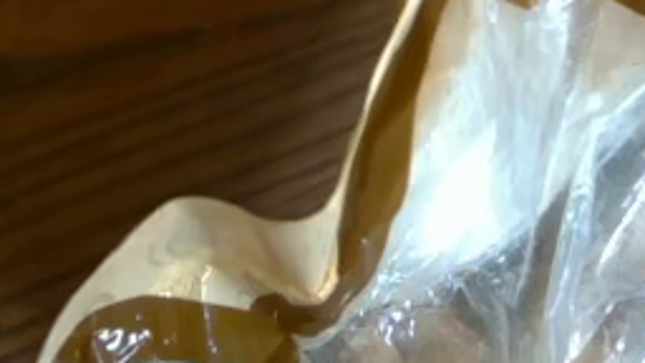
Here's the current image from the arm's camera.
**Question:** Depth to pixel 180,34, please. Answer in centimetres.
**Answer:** 14.4 centimetres.

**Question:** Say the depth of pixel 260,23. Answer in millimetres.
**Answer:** 158 millimetres.

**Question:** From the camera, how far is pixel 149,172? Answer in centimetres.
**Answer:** 14.6 centimetres.

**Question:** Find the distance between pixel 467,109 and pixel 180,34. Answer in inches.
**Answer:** 3.0 inches.

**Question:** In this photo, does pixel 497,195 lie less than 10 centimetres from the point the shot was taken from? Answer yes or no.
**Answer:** Yes.

